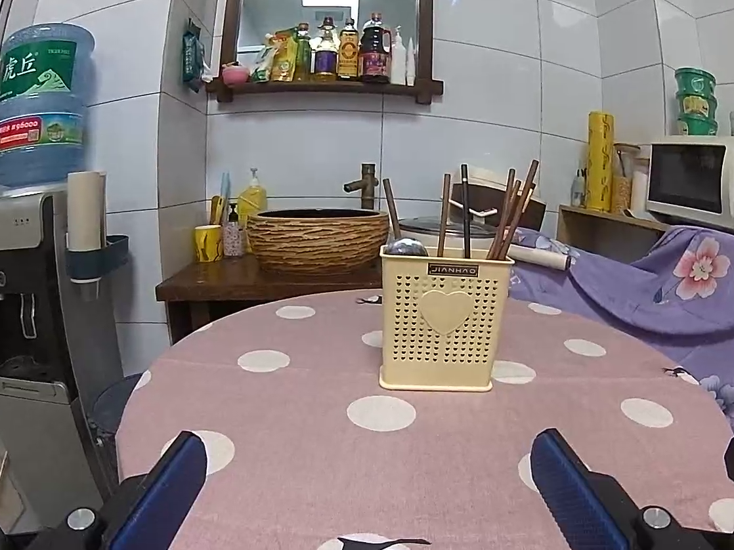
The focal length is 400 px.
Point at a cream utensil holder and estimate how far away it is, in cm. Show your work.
Pixel: (442, 305)
Endpoints: (383, 317), (501, 320)
Apparent size = sqrt((501 - 383)**2 + (320 - 317)**2) = 118 px
Physical size ~ 13.0 cm
Distance from the camera = focal length * physical size / apparent size = 400 * 13.0 / 118 = 44.1 cm
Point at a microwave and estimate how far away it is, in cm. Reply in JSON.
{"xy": [697, 169], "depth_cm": 78.3}
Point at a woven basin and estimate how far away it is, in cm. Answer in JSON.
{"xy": [289, 240], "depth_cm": 92.5}
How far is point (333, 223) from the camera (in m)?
0.91
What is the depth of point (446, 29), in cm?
114.7
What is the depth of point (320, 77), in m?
1.10
